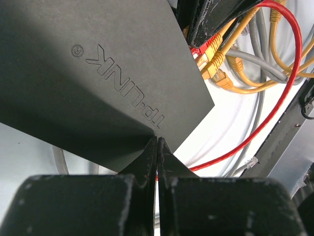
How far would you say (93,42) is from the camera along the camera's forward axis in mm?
96

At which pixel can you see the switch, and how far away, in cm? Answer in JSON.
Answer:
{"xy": [98, 74], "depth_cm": 10.4}

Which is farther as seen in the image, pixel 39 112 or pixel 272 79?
pixel 272 79

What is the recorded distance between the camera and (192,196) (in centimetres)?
3.2

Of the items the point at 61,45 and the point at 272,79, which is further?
the point at 272,79

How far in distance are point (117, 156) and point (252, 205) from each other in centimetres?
11.8

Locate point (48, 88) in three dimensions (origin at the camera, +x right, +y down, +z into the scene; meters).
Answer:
(-0.054, -0.015, 0.093)

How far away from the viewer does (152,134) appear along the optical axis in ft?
0.490

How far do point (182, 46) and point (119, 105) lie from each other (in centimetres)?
5.8

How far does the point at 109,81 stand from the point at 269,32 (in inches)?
9.23

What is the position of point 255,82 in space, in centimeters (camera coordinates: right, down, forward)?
(13.7, -5.3, 26.9)

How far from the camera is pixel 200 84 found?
0.156 meters

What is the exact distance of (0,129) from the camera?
118mm

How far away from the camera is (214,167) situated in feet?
0.954

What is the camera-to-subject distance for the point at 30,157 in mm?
134

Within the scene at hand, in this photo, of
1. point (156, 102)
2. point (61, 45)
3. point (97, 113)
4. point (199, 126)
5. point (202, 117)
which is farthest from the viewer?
point (199, 126)

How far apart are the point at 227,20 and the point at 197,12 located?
22mm

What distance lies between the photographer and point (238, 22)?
19.0 cm
